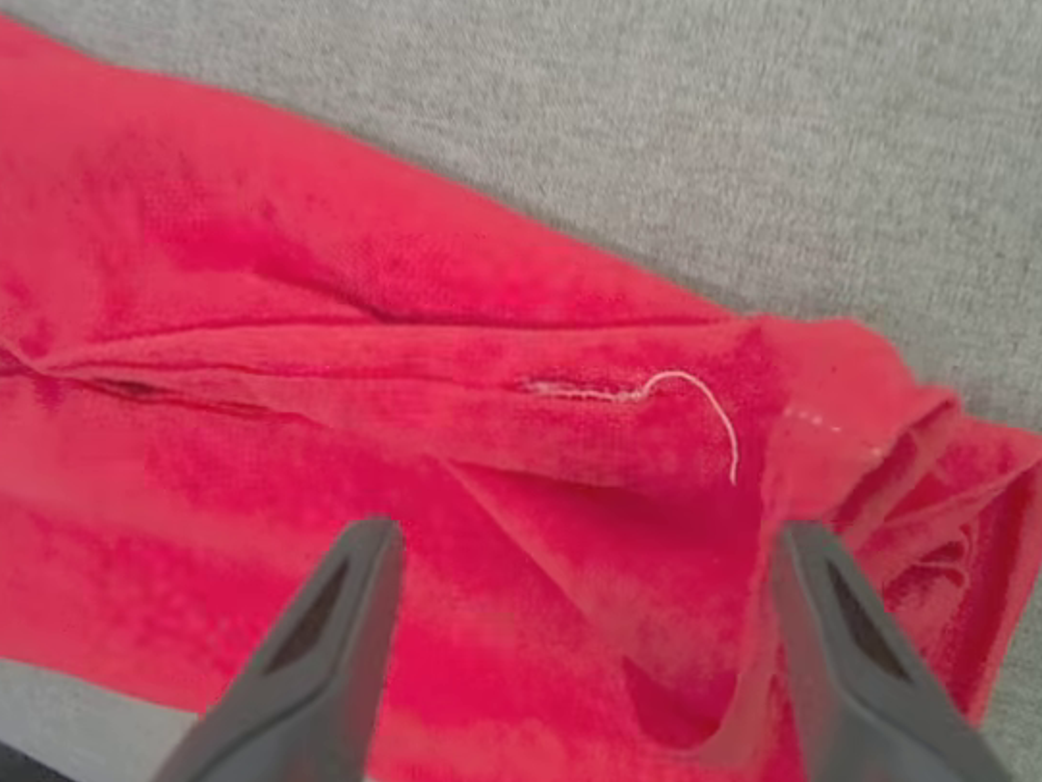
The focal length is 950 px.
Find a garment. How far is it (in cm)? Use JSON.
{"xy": [112, 243], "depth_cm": 20.7}
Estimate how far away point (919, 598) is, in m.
0.154
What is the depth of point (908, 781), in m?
0.074
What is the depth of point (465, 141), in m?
0.196
